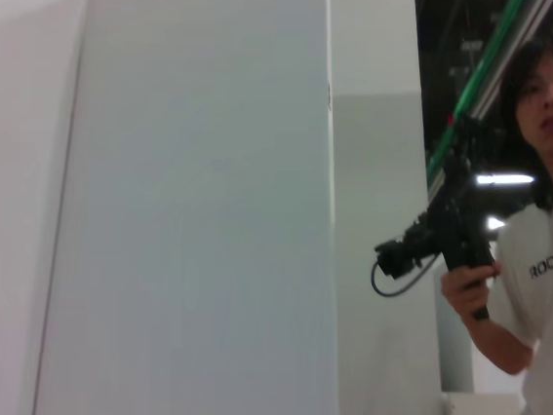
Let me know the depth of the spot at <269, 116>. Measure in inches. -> Depth: 33.3in.
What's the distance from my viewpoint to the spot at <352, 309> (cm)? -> 168.3cm.
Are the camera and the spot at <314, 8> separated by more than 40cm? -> Yes.
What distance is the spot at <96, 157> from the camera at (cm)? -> Maybe 84.1cm.
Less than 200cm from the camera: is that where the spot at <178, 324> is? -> Yes.
